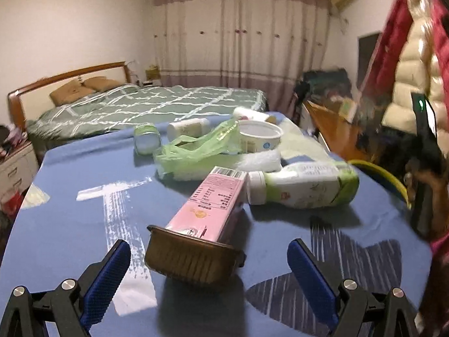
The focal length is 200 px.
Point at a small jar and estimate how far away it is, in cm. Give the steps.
Position in the image: (147, 138)
Endpoints: (133, 140), (161, 140)
Span in pixels = 161 - 133 = 28 px
Physical span: about 5.0 cm
Distance from the camera = focal length * physical span / span in pixels = 200 * 5.0 / 28 = 35.7 cm
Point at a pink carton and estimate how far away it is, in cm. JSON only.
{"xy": [212, 202], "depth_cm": 16.1}
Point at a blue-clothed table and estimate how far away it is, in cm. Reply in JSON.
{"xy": [55, 241], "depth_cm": 18.3}
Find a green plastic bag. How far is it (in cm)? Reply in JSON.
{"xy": [195, 150], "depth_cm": 27.1}
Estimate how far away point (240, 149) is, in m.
0.269
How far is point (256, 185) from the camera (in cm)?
22.6
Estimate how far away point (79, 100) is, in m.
1.625
